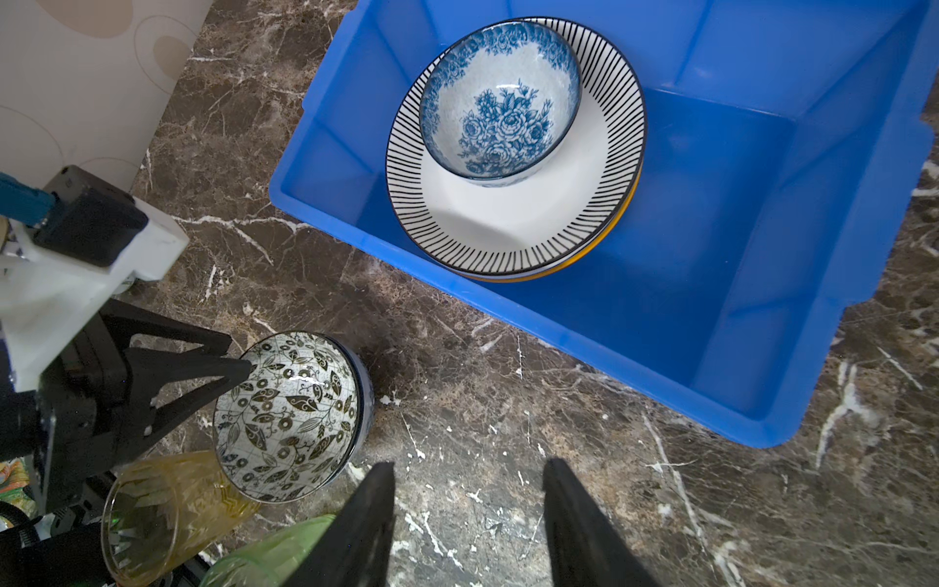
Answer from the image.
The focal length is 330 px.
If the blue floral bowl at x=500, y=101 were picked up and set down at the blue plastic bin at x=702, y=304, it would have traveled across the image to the right.
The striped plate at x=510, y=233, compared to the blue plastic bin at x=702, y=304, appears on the left side in the image.
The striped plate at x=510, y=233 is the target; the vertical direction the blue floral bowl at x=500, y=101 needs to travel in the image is down.
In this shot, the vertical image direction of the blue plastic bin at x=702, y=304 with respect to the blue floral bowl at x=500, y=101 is down.
